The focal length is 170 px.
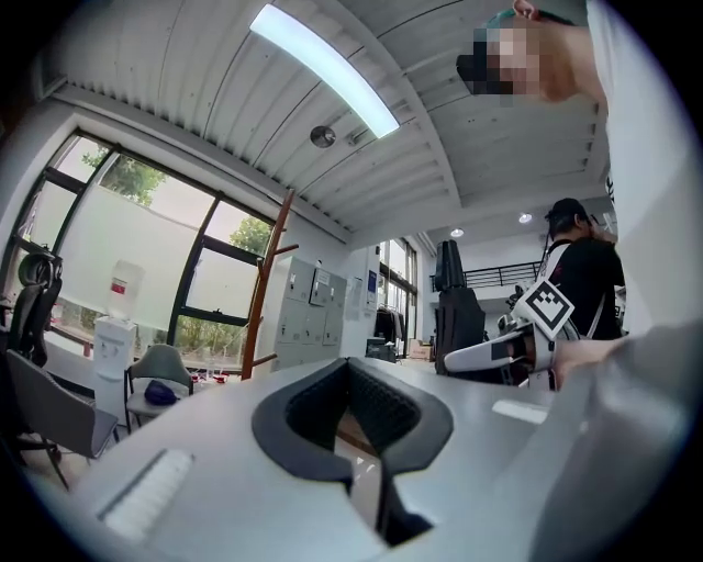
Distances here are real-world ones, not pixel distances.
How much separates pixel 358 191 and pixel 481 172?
155.7cm

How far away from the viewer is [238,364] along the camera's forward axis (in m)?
1.783

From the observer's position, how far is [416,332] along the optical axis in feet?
20.325

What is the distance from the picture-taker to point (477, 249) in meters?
6.276

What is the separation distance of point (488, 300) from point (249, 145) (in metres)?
8.573

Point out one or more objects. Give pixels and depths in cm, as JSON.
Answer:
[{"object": "coat rack", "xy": [263, 277], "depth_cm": 52.1}]

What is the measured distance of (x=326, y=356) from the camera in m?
1.913

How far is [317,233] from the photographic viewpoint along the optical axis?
263.3 centimetres

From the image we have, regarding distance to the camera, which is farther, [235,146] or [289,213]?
[289,213]

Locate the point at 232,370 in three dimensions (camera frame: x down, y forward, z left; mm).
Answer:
(1160, 1686, 1492)

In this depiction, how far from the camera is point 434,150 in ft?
3.955

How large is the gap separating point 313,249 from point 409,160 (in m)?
1.783

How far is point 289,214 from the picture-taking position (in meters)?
2.225

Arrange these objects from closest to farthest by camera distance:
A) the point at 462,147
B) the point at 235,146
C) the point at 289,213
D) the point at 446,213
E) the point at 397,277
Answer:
the point at 462,147, the point at 235,146, the point at 446,213, the point at 289,213, the point at 397,277

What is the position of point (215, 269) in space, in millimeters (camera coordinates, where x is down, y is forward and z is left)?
(-117, 1667, 1605)

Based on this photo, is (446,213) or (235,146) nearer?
(235,146)

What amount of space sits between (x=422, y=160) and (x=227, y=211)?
2.463 metres

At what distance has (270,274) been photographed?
1956 mm
